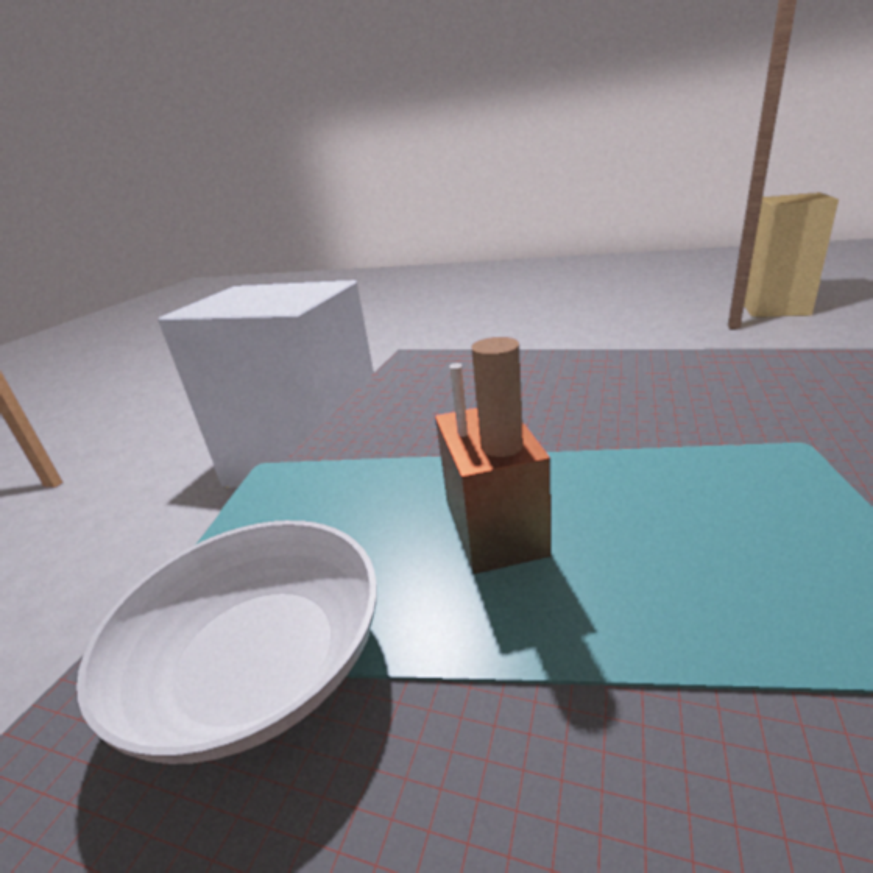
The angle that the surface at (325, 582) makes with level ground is 35 degrees.
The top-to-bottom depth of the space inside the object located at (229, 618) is 1.2 inches.
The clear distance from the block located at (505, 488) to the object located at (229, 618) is 2.3 inches.
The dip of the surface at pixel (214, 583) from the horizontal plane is 40 degrees.
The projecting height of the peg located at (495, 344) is 2.4 inches.
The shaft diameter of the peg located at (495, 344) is 1.0 inches.
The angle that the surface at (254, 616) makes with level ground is 0 degrees.
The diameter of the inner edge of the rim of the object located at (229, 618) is 5.3 inches.
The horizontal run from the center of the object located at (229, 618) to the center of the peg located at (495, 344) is 6.4 inches.
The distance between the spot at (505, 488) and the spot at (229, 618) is 6.9 inches.
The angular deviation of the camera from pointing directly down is 61 degrees.
